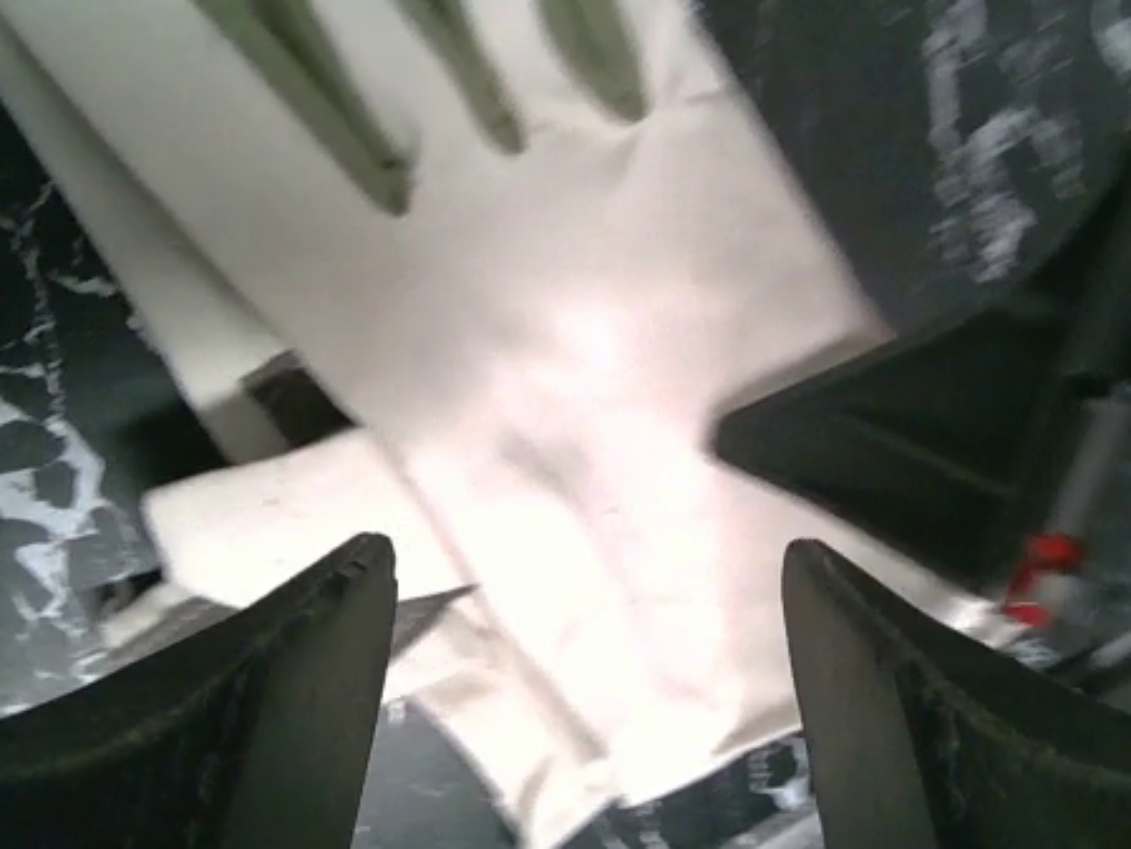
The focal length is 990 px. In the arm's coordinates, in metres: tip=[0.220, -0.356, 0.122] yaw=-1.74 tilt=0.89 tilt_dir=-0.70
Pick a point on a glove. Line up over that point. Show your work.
Glove: at (542, 298)
Spot straight below the gripper: (381, 469)
Gap right in the image ~ 0.041 m
Gap up in the image ~ 0.039 m
Image right, in the arm's axes = (cos(yaw), sin(yaw)) = (cos(-1.74), sin(-1.74)) = (-0.168, -0.986)
Image up, in the arm's axes = (-sin(yaw), cos(yaw)) = (0.986, -0.168)
Move = gap right * image right + gap up * image up = 0.041 * (-0.168, -0.986) + 0.039 * (0.986, -0.168) = (0.032, -0.047) m
Goal = tip + move = (0.220, -0.356) + (0.032, -0.047) = (0.252, -0.403) m
Distance to move = sqrt(0.032**2 + (-0.047)**2) = 0.057 m
Lined up already (within 0.02 m)? 0.057 >= 0.02, so no
